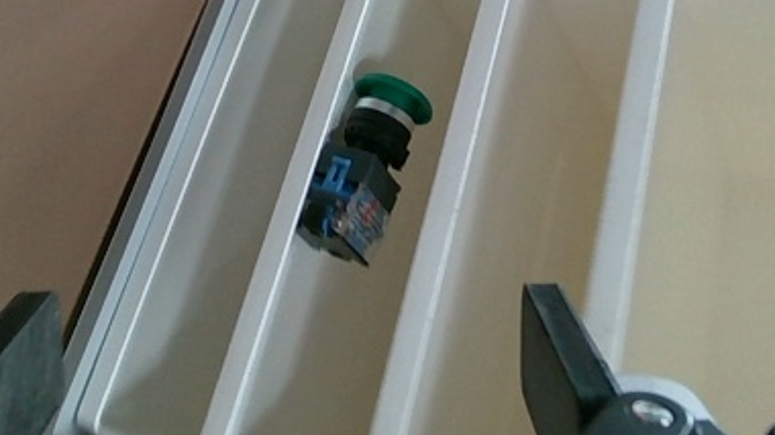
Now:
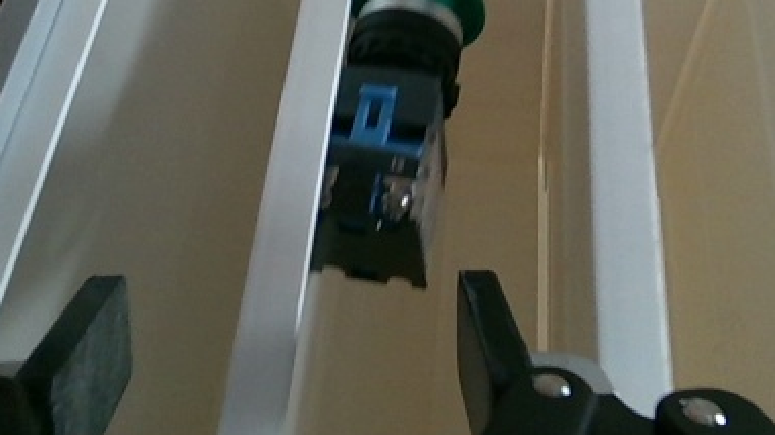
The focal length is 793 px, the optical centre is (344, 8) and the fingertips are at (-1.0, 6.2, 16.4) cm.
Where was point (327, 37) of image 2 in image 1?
[319, 124]
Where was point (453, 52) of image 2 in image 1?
[400, 134]
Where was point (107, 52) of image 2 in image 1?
[235, 103]
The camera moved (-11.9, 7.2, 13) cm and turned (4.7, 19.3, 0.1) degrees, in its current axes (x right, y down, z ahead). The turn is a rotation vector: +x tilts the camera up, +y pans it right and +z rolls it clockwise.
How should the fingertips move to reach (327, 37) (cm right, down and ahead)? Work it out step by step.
In image 1: (319, 124)
Lens distortion: small
Without the rotation = (319, 124) rotated by (-4.7, -19.3, -0.1) degrees = (35, 203)
Parallax in x = 35 - 327 = -292 px
Pixels from centre = 35 - 344 = -309 px
Depth = (focal length × move right - pixels from centre × move ahead) / parallax = (793 × (-11.9) - (-309) × 13) / (-292) = (-9436.7 - (-4017)) / (-292) = -5419.7 / (-292) = 18.6 cm
Right of the camera = (x - centre x) × depth / focal length = (327 - 344) × 18.6 / 793 = -0.4 cm
Down from the camera = (y - centre y) × depth / focal length = (37 - 8) × 18.6 / 793 = 0.7 cm
Offset = (right, down, depth) - fingertips = (-0.4, 0.7, 18.6) - (-1.0, 6.2, 16.4) = (0.6, -5.5, 2.2) cm
Would the fingertips close on that exact spot? no
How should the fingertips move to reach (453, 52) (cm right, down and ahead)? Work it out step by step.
In image 1: (400, 134)
Lens distortion: small
Without the rotation = (400, 134) rotated by (-4.7, -19.3, -0.1) degrees = (126, 208)
Parallax in x = 126 - 453 = -327 px
Pixels from centre = 126 - 344 = -218 px
Depth = (focal length × move right - pixels from centre × move ahead) / parallax = (793 × (-11.9) - (-218) × 13) / (-327) = (-9436.7 - (-2834)) / (-327) = -6602.7 / (-327) = 20.2 cm
Right of the camera = (x - centre x) × depth / focal length = (453 - 344) × 20.2 / 793 = 2.8 cm
Down from the camera = (y - centre y) × depth / focal length = (52 - 8) × 20.2 / 793 = 1.1 cm
Offset = (right, down, depth) - fingertips = (2.8, 1.1, 20.2) - (-1.0, 6.2, 16.4) = (3.8, -5.1, 3.8) cm
Would the fingertips close on that exact spot? no
